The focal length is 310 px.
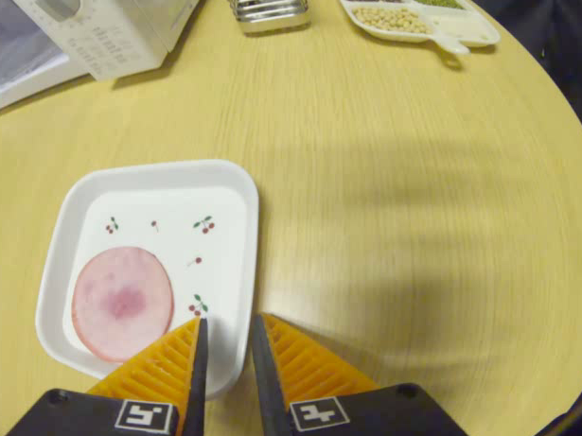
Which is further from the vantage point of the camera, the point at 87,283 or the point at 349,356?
the point at 87,283

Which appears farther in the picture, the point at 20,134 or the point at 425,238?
the point at 20,134

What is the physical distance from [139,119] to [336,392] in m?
0.260

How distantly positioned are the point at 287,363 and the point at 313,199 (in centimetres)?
10.5

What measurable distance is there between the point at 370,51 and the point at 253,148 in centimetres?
14.9

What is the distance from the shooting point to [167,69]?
0.814 ft

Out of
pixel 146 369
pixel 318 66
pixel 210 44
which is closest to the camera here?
pixel 146 369

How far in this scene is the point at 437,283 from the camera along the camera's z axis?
5.91 inches

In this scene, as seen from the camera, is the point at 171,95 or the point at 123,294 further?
the point at 171,95

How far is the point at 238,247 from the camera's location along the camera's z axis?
169 mm

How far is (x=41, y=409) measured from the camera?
0.152 feet

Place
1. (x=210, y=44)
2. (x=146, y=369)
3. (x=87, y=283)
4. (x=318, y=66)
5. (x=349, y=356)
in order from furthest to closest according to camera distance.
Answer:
1. (x=210, y=44)
2. (x=318, y=66)
3. (x=87, y=283)
4. (x=349, y=356)
5. (x=146, y=369)

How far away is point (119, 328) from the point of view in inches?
5.89

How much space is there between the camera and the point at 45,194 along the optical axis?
20.9 cm

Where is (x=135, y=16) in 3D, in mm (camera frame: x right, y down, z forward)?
(-117, -194, 175)

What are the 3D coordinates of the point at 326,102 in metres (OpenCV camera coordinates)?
(0.029, -0.092, 0.204)

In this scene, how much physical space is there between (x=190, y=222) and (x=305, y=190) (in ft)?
0.240

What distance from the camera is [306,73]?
8.58 inches

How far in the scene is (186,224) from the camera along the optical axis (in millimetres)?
178

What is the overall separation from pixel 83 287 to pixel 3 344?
0.135 meters

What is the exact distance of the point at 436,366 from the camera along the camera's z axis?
0.434 feet

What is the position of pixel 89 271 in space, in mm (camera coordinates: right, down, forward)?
(-131, 43, 166)

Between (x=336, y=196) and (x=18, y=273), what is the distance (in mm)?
268
